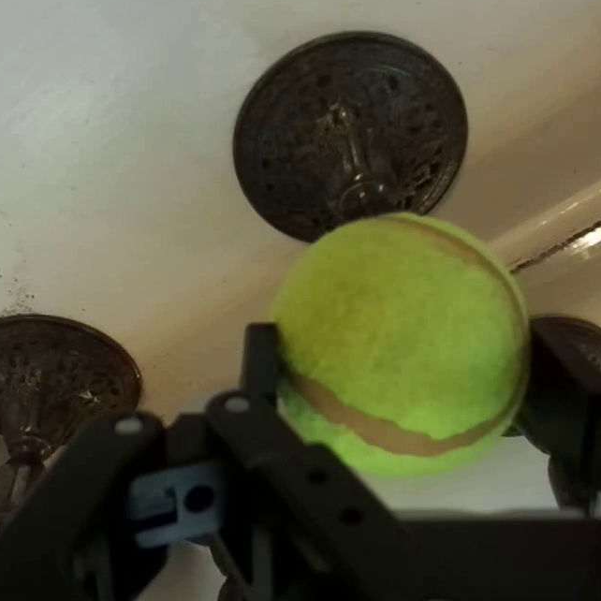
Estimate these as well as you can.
Check whether the yellow-green tennis ball measures more than 13 cm from side to side. Answer yes or no.
no
